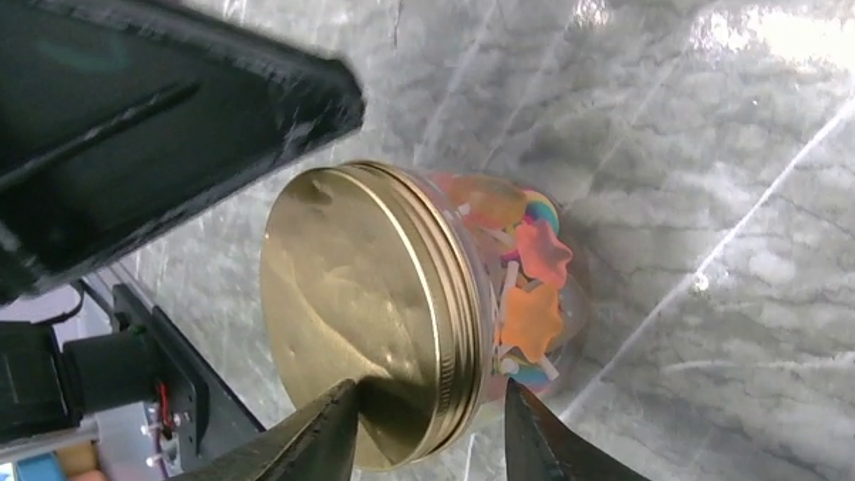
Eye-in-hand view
For alignment with the gold lid, would you move the gripper left or right? -> left
